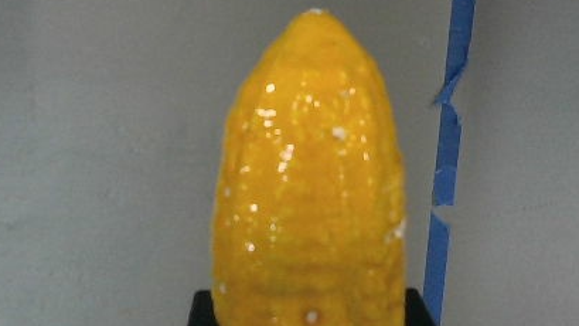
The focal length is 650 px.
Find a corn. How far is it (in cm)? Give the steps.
Position in the image: (310, 206)
Endpoints: (214, 221), (405, 221)
Span in pixels = 405 - 214 = 191 px
True span ≈ 3.9 cm
Distance from the camera = focal length · true span / span in pixels = 650 · 3.9 / 191 = 13.3 cm
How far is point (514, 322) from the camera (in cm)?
32.7
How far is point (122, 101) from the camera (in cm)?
30.9
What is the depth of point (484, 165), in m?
0.314
